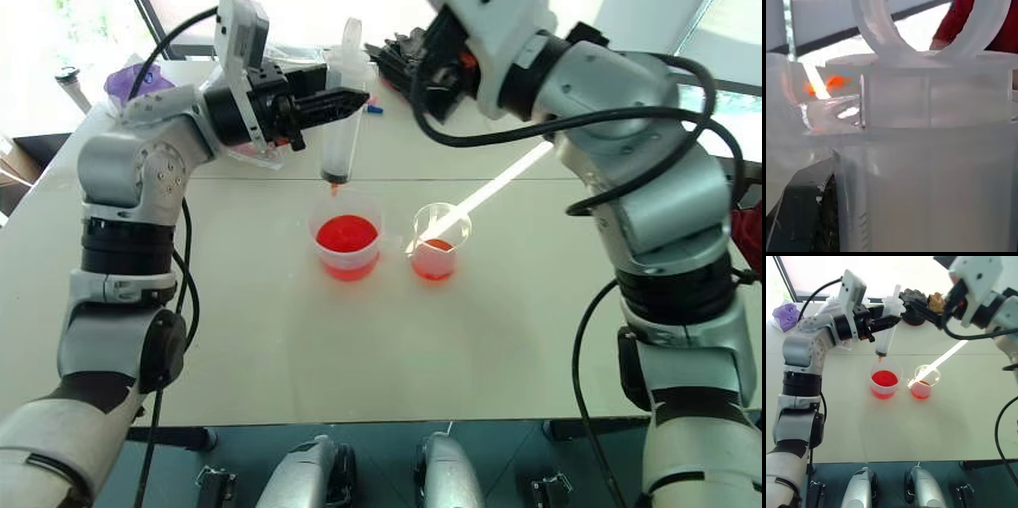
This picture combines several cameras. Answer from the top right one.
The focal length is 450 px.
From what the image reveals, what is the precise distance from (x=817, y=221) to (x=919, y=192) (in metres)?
0.020

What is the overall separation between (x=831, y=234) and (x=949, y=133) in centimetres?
2.9

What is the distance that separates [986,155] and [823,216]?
31 mm

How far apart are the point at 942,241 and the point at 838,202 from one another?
0.072ft

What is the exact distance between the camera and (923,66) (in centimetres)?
7.8

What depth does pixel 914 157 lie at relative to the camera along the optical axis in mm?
81

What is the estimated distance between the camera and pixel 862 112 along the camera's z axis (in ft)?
0.276

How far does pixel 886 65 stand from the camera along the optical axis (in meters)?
0.080

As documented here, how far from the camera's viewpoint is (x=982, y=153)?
0.266 ft

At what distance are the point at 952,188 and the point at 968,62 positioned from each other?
23mm

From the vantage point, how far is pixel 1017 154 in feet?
0.273

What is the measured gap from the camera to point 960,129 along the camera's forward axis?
0.259ft

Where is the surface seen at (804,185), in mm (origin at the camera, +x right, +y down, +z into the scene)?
(-16, 11, 84)

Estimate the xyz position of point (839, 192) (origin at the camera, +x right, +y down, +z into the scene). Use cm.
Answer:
(-1.1, 1.3, 9.0)

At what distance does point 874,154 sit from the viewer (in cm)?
8.2

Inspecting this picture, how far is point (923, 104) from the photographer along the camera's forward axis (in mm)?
80

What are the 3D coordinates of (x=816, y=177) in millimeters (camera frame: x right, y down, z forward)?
(-15, 10, 88)
